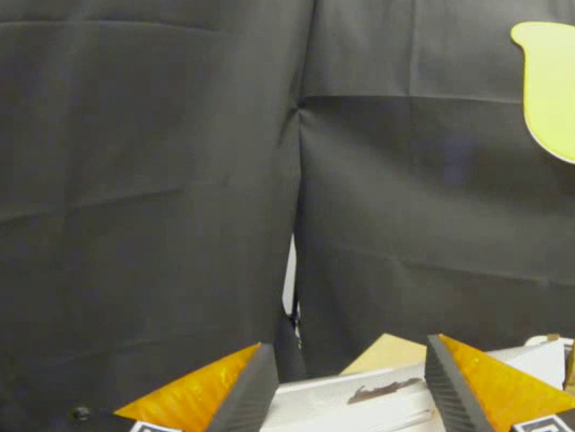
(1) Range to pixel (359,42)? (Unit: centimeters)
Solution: 64.2
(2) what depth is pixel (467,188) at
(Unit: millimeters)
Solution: 556
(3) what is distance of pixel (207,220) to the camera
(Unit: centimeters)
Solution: 69.9
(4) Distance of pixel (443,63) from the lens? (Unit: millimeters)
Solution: 543
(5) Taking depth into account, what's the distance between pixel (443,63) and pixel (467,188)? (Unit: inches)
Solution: 10.9
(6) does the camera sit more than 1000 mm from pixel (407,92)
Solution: nope
